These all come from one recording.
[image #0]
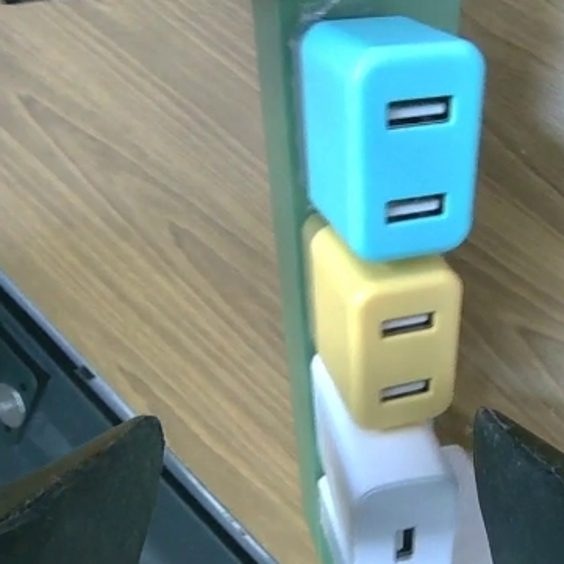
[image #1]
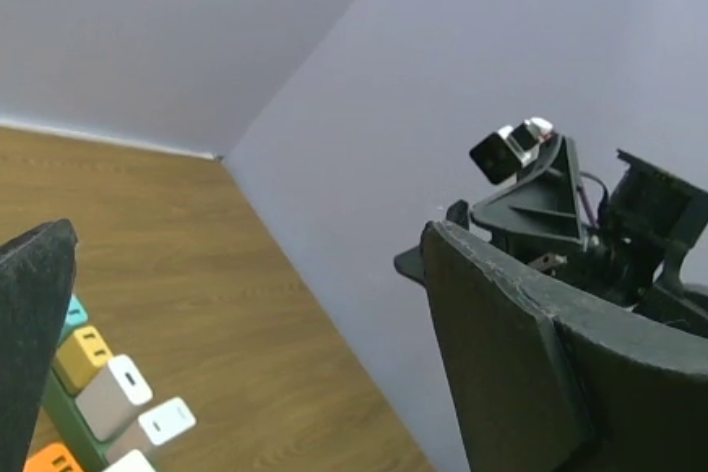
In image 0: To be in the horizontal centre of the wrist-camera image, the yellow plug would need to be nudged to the left.
